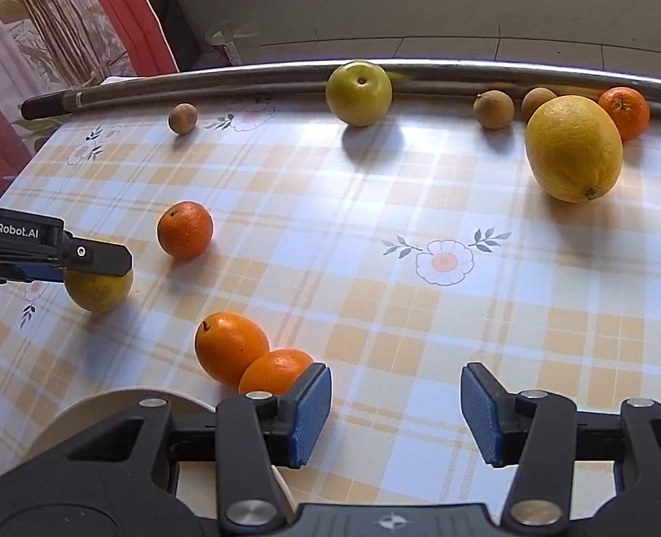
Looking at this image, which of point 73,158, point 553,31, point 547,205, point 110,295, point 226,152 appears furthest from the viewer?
point 553,31

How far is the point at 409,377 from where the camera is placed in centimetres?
22.2

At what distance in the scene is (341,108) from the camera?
324 mm

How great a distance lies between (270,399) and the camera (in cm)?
10.0

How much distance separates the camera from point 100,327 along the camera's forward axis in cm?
30.1

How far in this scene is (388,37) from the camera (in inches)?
54.03

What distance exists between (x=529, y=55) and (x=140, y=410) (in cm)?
134.2

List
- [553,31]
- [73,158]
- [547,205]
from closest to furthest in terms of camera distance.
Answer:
[547,205]
[73,158]
[553,31]

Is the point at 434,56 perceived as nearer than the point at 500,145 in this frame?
No

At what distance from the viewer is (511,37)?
1207 millimetres

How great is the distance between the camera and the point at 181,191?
36.0 centimetres

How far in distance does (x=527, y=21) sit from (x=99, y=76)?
1.097m

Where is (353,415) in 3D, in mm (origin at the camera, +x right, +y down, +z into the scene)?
(10, 68, 219)

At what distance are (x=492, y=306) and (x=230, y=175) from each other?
0.709ft

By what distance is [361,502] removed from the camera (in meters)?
0.193

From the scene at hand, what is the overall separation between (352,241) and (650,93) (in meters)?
0.227

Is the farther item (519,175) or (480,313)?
(519,175)

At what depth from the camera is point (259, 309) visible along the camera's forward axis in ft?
0.889

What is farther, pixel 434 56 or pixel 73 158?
pixel 434 56

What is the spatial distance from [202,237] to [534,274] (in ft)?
0.648

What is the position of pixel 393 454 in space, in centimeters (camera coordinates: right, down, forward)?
(2.6, 8.2, 20.2)

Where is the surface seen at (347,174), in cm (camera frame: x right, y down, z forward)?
(1.0, -6.2, 31.7)

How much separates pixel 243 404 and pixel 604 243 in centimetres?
21.5
